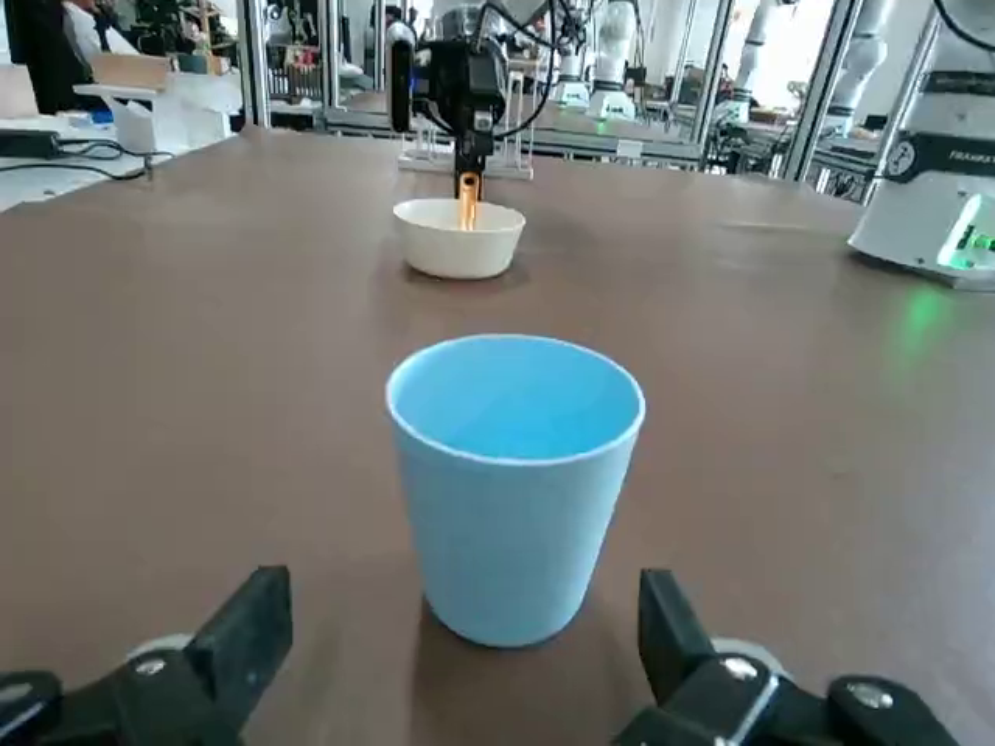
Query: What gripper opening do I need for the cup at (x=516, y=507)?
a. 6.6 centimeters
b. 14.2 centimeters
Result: a
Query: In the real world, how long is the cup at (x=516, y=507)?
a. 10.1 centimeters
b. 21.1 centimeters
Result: a
